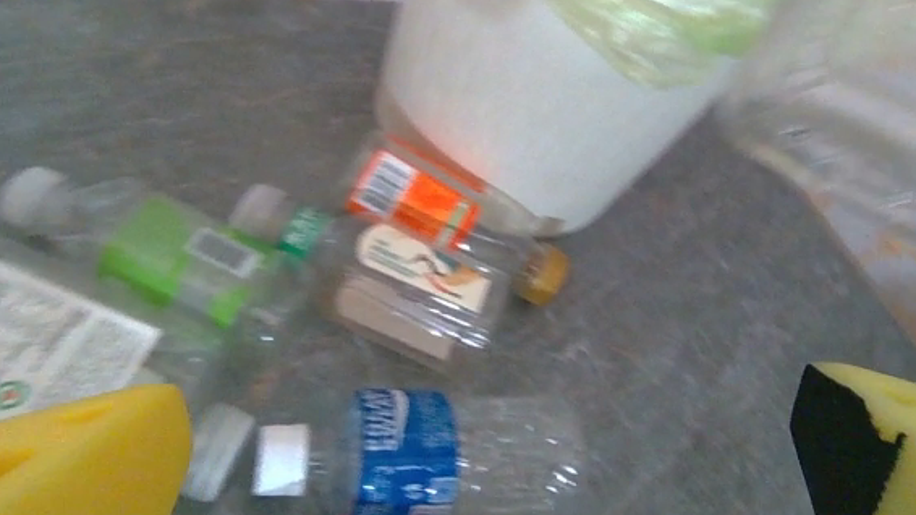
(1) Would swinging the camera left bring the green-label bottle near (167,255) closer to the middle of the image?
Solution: Yes
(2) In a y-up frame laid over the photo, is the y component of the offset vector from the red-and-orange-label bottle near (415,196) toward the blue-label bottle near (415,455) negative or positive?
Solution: Negative
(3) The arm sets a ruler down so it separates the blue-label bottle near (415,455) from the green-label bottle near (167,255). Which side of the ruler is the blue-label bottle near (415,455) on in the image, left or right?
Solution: Right
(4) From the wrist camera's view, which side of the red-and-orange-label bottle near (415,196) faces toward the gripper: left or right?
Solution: Right
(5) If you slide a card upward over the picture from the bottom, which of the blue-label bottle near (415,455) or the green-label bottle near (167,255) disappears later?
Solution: The green-label bottle
